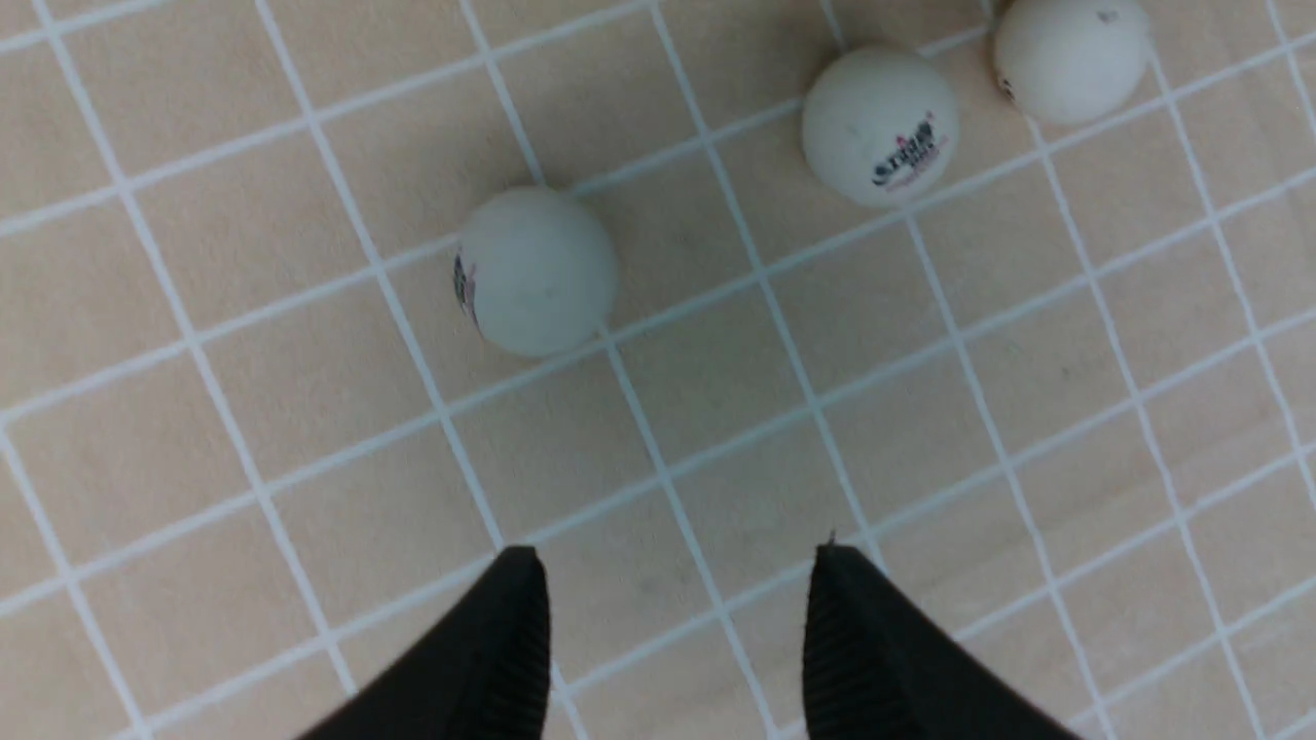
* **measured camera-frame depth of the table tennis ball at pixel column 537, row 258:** 21.1 centimetres.
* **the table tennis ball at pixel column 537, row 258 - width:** 3.7 centimetres.
